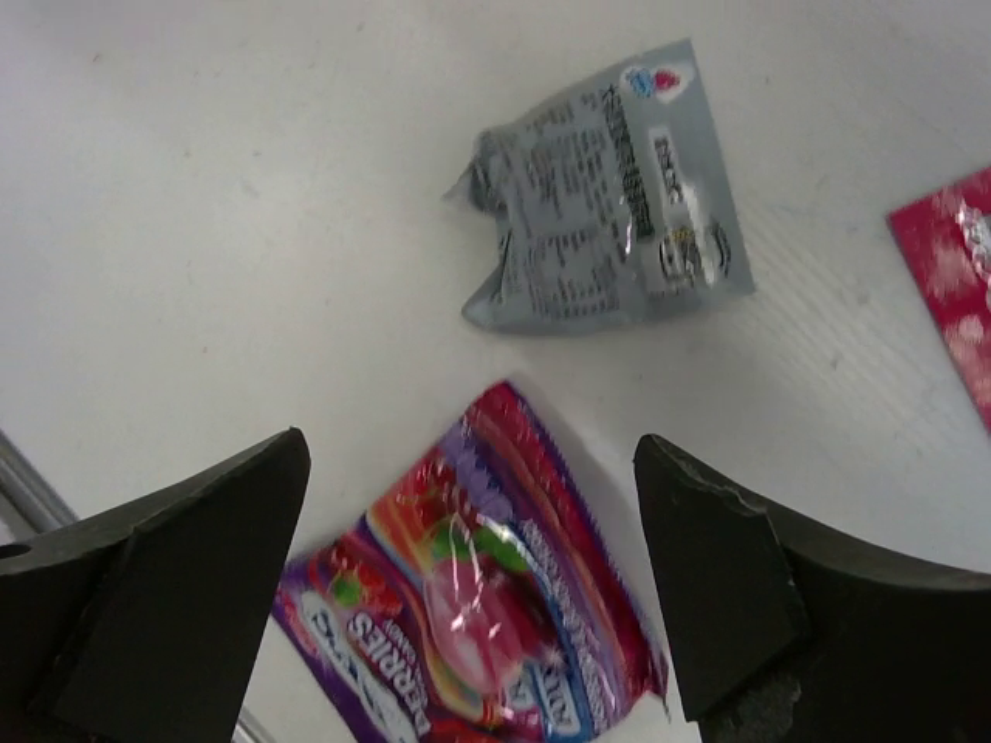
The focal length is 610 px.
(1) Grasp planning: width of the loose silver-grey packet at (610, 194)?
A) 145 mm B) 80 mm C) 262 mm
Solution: B
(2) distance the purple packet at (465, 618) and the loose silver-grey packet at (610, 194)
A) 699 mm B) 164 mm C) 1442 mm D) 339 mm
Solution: B
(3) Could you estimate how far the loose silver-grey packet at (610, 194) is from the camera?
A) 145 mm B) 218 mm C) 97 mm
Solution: B
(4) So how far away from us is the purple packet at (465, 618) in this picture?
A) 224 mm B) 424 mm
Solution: A
